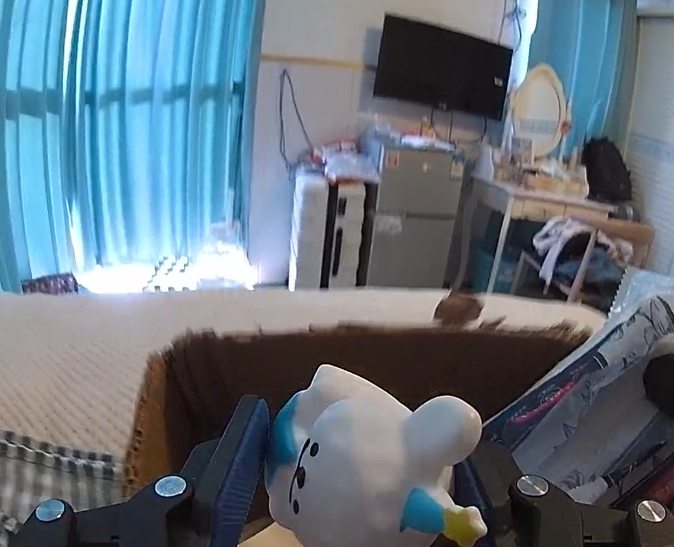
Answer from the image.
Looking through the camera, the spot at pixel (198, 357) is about 0.19 m away.
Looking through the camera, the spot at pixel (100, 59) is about 1.58 m away.
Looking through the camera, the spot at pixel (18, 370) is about 0.32 m away.
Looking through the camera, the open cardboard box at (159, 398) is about 0.18 m away.
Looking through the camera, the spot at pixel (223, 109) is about 1.84 m away.
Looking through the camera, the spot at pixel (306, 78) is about 1.79 m away.
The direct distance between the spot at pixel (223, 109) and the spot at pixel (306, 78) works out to 0.42 m.
